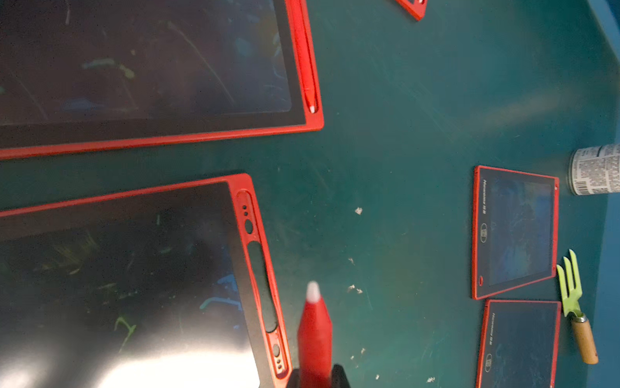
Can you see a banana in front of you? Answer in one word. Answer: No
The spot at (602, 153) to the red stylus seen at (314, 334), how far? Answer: 54.4 cm
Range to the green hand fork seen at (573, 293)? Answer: 41.0 cm
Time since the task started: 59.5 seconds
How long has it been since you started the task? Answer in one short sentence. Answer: It has been 59.5 seconds since I started the task.
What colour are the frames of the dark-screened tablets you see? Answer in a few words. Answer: They are red.
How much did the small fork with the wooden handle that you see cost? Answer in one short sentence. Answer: I can't tell its price from the photo.
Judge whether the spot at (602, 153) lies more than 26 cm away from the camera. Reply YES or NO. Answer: YES
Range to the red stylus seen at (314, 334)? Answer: 7.6 cm
